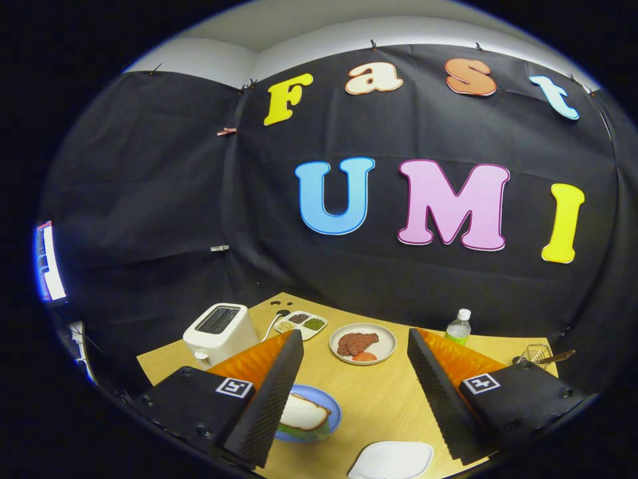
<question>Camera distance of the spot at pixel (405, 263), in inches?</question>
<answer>27.1 inches.</answer>
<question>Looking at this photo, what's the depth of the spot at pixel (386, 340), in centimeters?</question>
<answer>Its depth is about 58.0 centimeters.</answer>
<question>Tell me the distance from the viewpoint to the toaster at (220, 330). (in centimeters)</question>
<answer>Around 46.0 centimeters.</answer>
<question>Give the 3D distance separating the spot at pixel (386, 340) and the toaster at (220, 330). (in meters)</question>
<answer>Roughly 0.480 meters.</answer>
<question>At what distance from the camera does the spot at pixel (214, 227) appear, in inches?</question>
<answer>Maybe 45.2 inches.</answer>
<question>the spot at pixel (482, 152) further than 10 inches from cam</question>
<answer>yes</answer>
